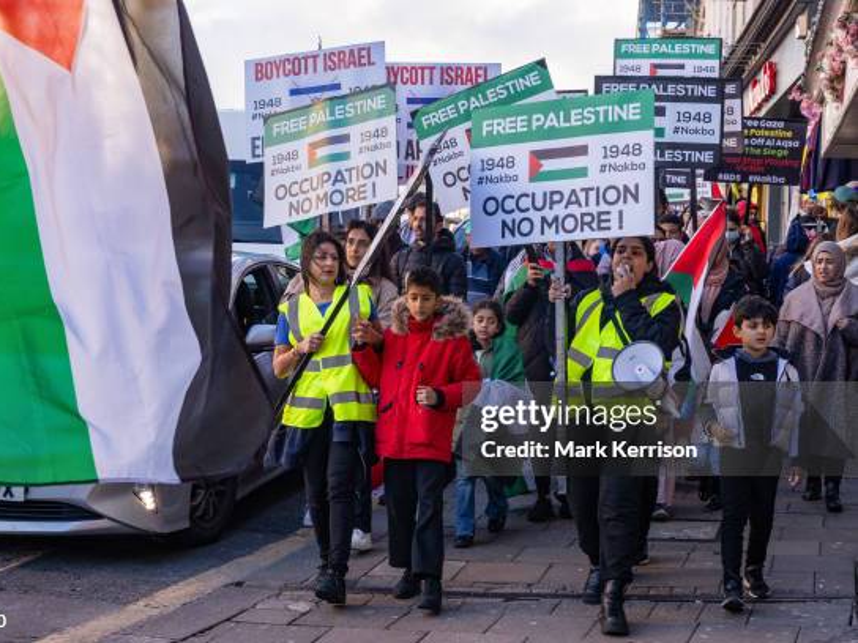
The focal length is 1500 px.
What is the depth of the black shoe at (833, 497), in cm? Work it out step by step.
Edges: (832, 479), (834, 513)
Actual size parallel to the image plane ~ 20.7 cm
Apparent size = sqrt((834 - 832)**2 + (513 - 479)**2) = 34 px
Distance from the camera = focal length * actual size / apparent size = 1500 * 20.7 / 34 = 913.2 cm
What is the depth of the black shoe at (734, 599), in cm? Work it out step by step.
Edges: (733, 579), (733, 614)
Actual size parallel to the image plane ~ 15.4 cm
Apparent size = 614 - 579 = 35 px
Distance from the camera = focal length * actual size / apparent size = 1500 * 15.4 / 35 = 660.0 cm
